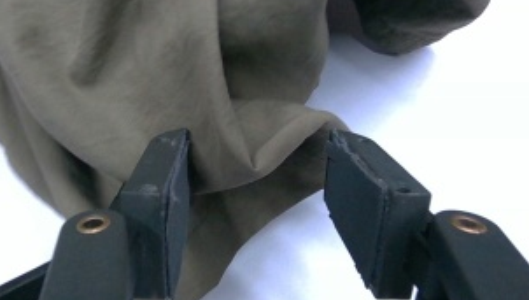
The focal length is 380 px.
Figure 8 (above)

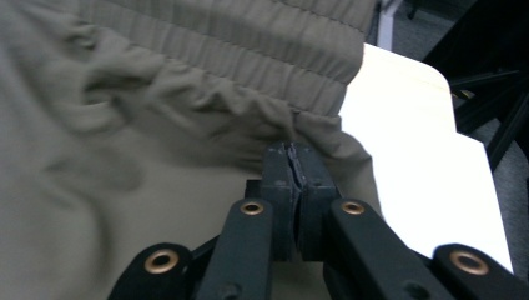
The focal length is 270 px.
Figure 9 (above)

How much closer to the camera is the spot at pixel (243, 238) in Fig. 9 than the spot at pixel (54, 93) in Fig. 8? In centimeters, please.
3.8 centimetres
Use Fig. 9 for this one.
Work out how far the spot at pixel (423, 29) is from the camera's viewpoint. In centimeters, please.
About 145.6 centimetres
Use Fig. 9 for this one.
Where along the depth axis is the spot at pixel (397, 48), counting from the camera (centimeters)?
About 133.6 centimetres
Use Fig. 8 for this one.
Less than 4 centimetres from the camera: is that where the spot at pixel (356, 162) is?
Nope
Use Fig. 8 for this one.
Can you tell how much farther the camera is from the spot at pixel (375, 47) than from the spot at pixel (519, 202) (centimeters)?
About 3.0 centimetres
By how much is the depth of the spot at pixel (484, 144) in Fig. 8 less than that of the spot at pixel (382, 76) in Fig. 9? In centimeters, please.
3.2 centimetres
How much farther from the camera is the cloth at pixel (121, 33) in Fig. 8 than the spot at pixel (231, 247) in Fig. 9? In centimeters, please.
3.7 centimetres
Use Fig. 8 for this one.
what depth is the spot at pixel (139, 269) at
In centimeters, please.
About 7.0 centimetres
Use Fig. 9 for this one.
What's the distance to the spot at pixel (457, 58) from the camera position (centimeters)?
About 100.7 centimetres
